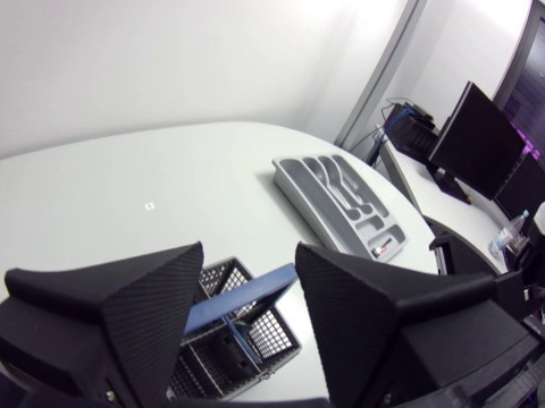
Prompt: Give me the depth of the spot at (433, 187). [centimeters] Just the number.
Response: 112.0

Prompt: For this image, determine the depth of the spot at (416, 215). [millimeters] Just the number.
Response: 840

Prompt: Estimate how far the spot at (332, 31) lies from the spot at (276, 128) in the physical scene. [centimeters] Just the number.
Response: 44.7

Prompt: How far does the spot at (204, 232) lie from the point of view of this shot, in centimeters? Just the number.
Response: 47.8

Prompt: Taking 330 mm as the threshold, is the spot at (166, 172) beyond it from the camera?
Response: yes

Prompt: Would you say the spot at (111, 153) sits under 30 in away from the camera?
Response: yes

